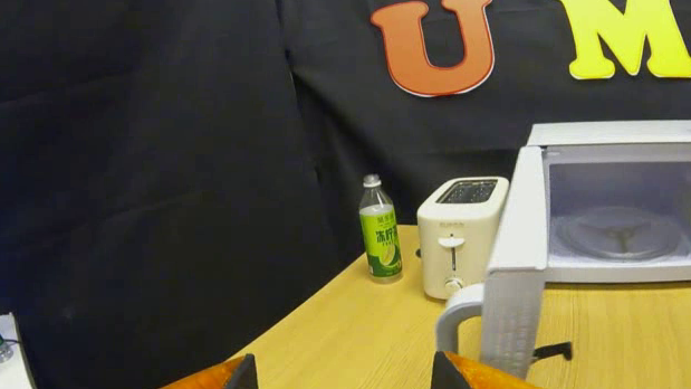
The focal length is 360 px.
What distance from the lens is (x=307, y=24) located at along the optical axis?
860mm

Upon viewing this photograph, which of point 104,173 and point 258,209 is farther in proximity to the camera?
point 258,209

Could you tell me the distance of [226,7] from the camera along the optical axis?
0.75 meters

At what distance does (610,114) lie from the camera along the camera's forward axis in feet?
2.04

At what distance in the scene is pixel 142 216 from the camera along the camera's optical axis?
0.68 m

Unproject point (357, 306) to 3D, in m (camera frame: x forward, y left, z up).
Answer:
(0.538, -0.019, -0.201)

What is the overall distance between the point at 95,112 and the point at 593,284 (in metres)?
0.97

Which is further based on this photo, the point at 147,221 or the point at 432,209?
the point at 147,221

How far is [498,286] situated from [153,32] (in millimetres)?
842

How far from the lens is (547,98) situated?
2.246ft

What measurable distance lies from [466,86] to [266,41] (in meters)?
0.52

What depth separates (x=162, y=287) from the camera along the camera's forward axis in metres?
0.71

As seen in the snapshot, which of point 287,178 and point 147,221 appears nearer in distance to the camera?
point 147,221

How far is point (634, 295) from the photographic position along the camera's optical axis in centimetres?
37.4

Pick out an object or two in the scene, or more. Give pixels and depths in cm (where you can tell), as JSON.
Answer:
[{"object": "white microwave", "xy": [648, 205], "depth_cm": 48.6}, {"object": "green-labelled bottle", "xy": [377, 227], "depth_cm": 57.4}, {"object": "white toaster", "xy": [459, 235], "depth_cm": 46.1}, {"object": "door handle", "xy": [454, 313]}]

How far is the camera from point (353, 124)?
2.934ft

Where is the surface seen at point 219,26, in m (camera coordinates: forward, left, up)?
(0.746, 0.310, 0.467)

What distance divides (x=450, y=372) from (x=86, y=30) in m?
0.86
